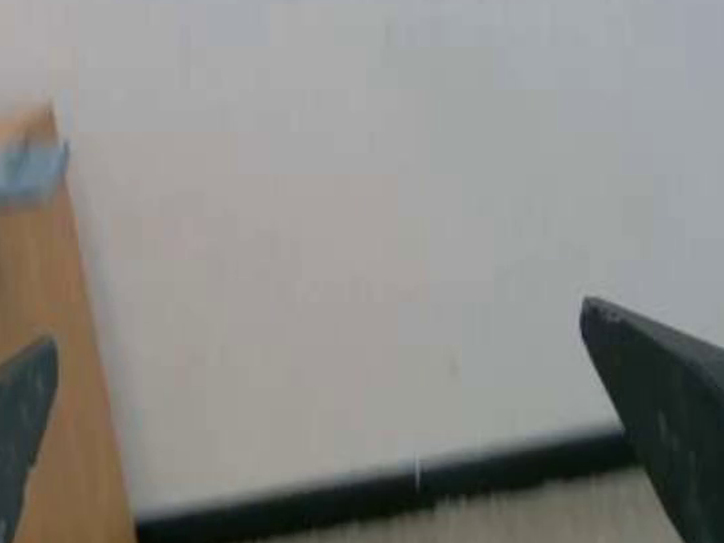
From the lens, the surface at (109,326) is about 718 mm away.
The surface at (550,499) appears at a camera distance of 888 mm.
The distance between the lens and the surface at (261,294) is 748 mm.
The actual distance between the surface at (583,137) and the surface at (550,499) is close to 356 mm.
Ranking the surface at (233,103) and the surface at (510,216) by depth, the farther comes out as the surface at (510,216).
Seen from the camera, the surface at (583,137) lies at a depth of 773 mm.
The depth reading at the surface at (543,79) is 744 mm.
